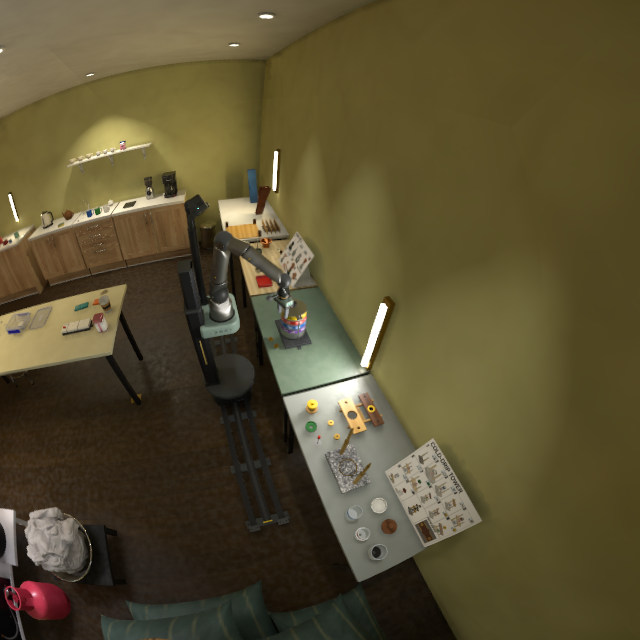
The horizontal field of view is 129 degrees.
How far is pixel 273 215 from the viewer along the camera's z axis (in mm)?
3053

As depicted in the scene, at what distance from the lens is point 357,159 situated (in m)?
1.32

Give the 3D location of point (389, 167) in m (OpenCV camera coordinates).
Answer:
(0.305, -0.670, 1.103)

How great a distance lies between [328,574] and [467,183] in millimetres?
2137

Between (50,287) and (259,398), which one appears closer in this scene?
(259,398)

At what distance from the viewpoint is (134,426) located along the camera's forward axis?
1.84 metres

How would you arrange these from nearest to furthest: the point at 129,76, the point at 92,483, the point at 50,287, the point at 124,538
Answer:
the point at 124,538, the point at 92,483, the point at 129,76, the point at 50,287

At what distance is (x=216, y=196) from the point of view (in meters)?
3.68

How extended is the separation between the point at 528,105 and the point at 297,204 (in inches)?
81.91

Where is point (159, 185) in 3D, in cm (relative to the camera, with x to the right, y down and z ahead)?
(-223.0, -186.9, 321.6)

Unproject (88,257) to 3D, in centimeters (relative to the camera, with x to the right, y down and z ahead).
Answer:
(-322.2, -87.0, 297.8)

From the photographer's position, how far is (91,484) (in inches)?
54.78

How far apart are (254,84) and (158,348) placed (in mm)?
3439

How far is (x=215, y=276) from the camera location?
1426mm

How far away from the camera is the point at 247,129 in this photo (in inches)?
125.02

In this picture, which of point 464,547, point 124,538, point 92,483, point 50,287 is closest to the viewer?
point 464,547

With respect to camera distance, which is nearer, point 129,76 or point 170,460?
point 170,460

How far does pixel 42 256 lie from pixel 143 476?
11.410 feet

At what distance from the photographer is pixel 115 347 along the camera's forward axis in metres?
2.37

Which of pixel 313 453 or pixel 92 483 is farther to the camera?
pixel 92 483

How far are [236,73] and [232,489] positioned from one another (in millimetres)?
4431

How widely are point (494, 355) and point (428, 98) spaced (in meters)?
0.94

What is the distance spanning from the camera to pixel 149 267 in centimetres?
343.0
